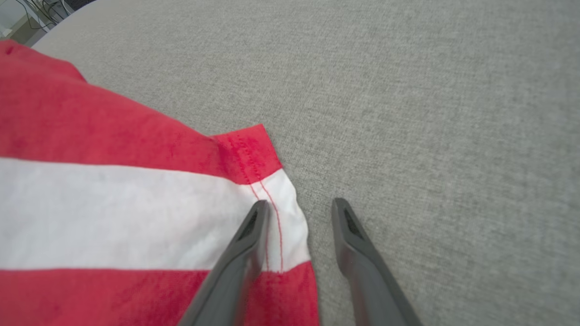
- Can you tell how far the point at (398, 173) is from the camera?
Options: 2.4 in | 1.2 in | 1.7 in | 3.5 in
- 3.5 in
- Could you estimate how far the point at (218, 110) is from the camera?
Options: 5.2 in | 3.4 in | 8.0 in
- 5.2 in
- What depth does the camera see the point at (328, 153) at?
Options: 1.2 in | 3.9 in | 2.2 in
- 3.9 in
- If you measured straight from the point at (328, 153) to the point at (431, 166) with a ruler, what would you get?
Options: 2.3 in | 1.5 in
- 1.5 in
